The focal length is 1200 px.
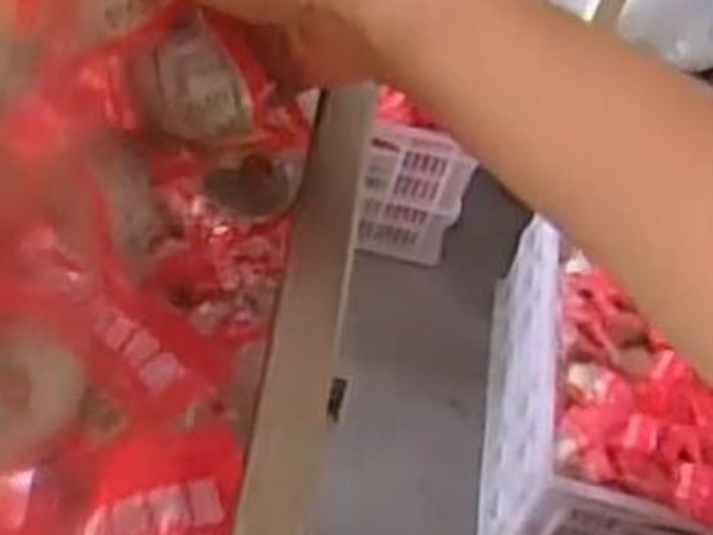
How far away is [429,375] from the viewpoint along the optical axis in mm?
1834

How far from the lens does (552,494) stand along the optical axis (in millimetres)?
1337

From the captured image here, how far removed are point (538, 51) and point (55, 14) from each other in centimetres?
15.1

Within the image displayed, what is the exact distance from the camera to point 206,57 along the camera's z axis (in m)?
0.40

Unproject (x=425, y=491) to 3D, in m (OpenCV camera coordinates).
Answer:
(0.080, 0.272, 1.550)

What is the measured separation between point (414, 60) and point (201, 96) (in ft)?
0.28

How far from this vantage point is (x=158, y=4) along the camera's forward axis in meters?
0.39

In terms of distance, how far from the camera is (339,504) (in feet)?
4.97

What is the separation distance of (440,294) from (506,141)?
1.46 meters

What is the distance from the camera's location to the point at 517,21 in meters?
0.34

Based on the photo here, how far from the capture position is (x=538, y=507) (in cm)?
136.7

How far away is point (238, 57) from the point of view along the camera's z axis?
405mm

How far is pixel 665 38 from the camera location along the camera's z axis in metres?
1.62

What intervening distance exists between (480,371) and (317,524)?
402 millimetres

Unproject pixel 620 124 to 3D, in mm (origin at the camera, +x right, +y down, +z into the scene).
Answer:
(68, -38, 326)

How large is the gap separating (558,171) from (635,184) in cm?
2.3

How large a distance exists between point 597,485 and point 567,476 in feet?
0.10

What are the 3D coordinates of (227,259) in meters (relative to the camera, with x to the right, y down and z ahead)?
(-0.052, -0.003, 0.481)
